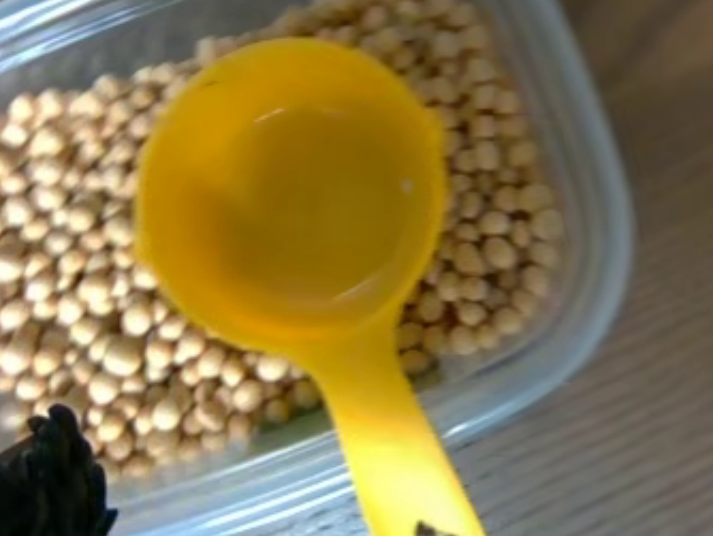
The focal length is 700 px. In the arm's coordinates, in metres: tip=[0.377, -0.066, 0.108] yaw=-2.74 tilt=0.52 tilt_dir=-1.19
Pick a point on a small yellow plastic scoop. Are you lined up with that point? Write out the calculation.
Small yellow plastic scoop: at (289, 199)
Where the gripper would land: (416, 416)
Gap right in the picture ≈ -0.029 m
Gap up in the picture ≈ 0.045 m
Picture right, in the arm's axes = (cos(yaw), sin(yaw)) = (cos(-2.74), sin(-2.74)) = (-0.920, -0.391)
Picture up, in the arm's axes = (-sin(yaw), cos(yaw)) = (0.391, -0.920)
Move = gap right × picture right + gap up × picture up = -0.029 × (-0.920, -0.391) + 0.045 × (0.391, -0.920) = (0.044, -0.030) m
Target = tip + move = (0.377, -0.066) + (0.044, -0.030) = (0.421, -0.096) m
Length of the move = √(0.044² + (-0.030)²) = 0.053 m
Lined up (within 0.02 m)? 0.053 ≥ 0.02, so no
